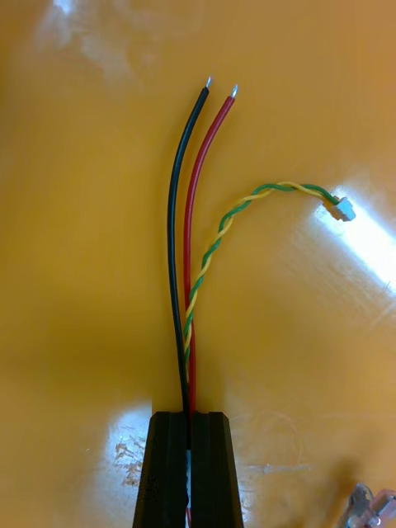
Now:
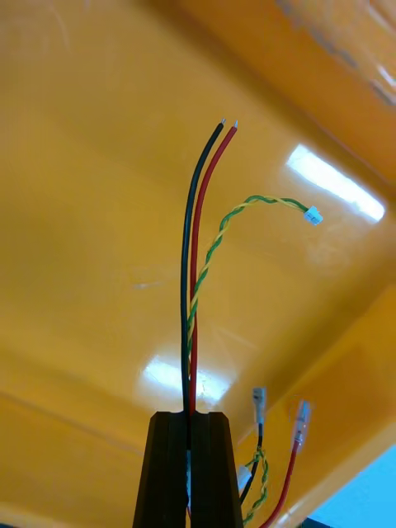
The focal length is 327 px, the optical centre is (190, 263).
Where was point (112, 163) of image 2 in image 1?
[276, 248]
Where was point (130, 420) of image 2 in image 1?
out of view
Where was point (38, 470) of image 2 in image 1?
out of view
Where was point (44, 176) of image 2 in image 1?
[134, 259]
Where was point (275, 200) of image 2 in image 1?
moved
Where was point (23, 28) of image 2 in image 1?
out of view
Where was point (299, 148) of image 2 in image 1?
out of view
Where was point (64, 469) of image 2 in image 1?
out of view
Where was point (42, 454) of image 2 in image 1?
out of view
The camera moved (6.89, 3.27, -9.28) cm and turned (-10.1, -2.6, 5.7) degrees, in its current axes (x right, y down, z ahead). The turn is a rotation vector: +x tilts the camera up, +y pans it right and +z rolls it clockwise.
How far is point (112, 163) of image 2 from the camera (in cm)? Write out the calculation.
Same point in image 1: (276, 248)
Lens distortion: small
Corrected for the turn = (276, 248) rotated by (10.1, 2.6, -5.7) degrees = (290, 179)
Shift in x = 290 − 112 = 178 px
Pixels from centre = 290 − 190 = 100 px
Depth = (focal length × move right − pixels from centre × move ahead) / shift = (327 × 6.89 − 100 × (-9.28)) / 178 = (2253.03 − (-928)) / 178 = 3181.03 / 178 = 17.9 cm
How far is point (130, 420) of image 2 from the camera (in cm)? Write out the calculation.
Same point in image 1: out of view, so can't triangulate
Depth ≈ 25.5 cm
